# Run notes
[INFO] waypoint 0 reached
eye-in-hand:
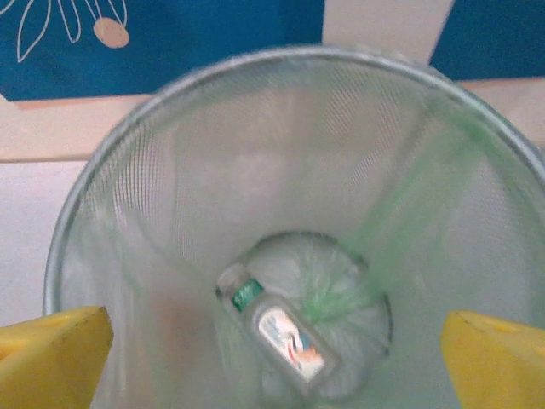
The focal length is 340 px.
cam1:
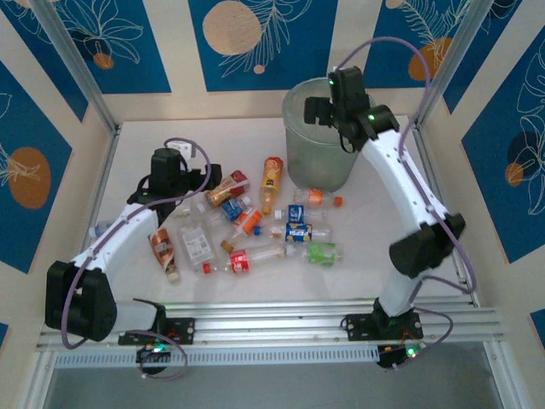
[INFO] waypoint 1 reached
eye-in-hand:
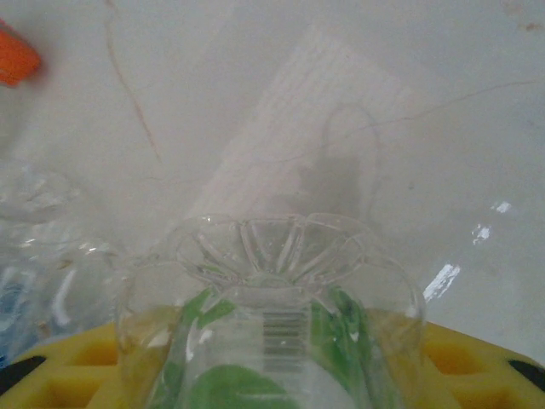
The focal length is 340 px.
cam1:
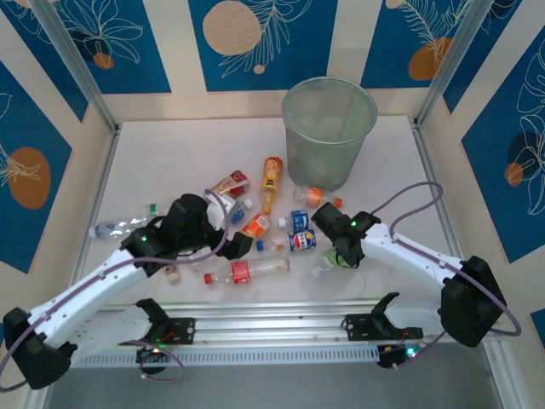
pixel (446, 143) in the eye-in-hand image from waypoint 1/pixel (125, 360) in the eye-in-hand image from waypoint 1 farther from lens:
Pixel (446, 143) in the eye-in-hand image from waypoint 1.
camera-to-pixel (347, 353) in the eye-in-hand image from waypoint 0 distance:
0.376 m.
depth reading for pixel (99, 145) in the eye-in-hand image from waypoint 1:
0.169 m.
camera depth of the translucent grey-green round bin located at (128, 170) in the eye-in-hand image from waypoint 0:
0.211 m.
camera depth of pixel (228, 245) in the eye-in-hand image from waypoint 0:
0.370 m.
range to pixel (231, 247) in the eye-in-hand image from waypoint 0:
0.378 m.
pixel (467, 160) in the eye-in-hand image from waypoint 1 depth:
0.142 m.
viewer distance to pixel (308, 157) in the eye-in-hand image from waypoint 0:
0.304 m.
